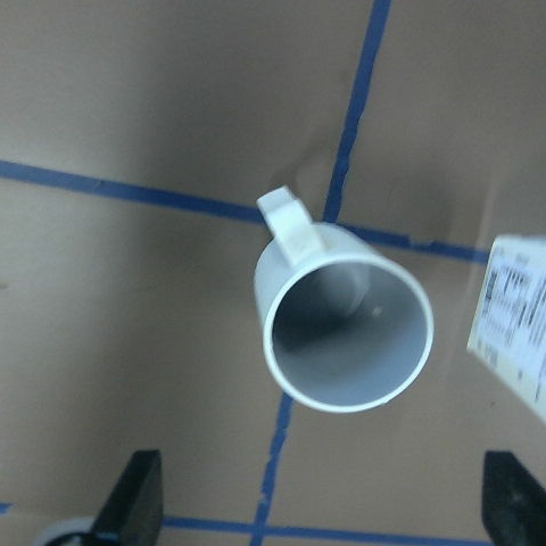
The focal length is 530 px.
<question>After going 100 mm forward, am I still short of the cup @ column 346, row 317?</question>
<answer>yes</answer>
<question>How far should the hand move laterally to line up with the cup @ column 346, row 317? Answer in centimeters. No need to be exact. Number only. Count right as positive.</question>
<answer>4</answer>
